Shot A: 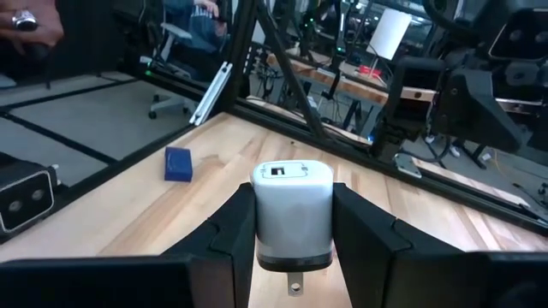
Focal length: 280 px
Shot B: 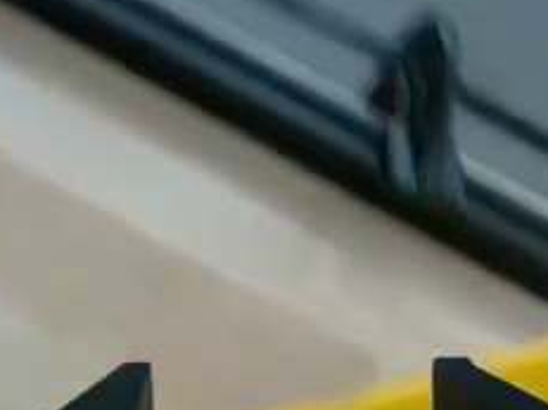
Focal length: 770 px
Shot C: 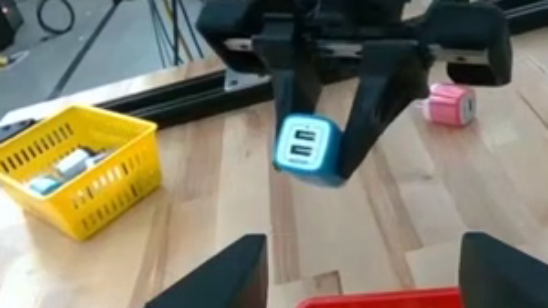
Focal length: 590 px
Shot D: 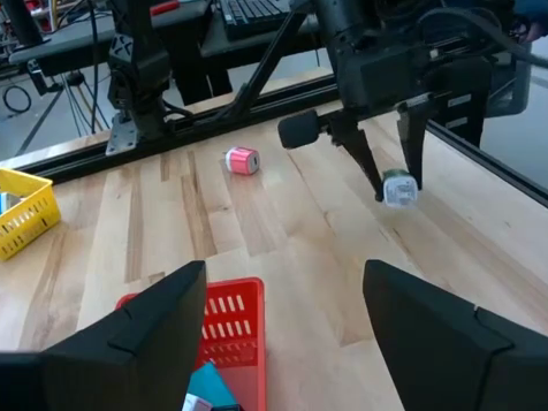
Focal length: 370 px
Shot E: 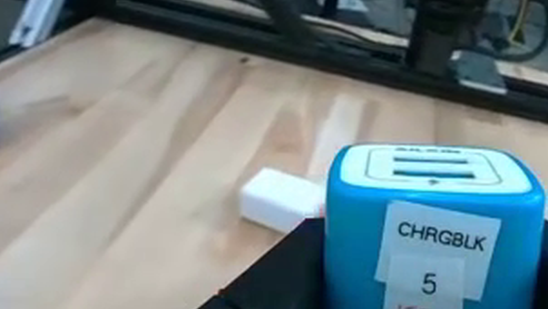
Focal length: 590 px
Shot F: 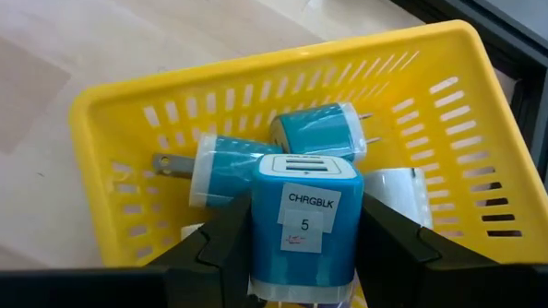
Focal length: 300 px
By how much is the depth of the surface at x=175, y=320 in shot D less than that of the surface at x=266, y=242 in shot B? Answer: 17.5 centimetres.
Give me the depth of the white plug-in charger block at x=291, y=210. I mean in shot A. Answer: Approx. 9.8 centimetres.
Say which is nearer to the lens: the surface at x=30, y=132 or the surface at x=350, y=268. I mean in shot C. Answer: The surface at x=350, y=268.
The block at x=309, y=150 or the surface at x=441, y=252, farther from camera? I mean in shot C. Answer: The surface at x=441, y=252.
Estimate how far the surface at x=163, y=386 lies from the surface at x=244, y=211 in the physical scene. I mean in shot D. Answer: Approx. 35.8 centimetres.
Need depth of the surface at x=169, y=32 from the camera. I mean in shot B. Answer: Approx. 26.6 centimetres.
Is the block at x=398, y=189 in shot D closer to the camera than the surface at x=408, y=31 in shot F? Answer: No.
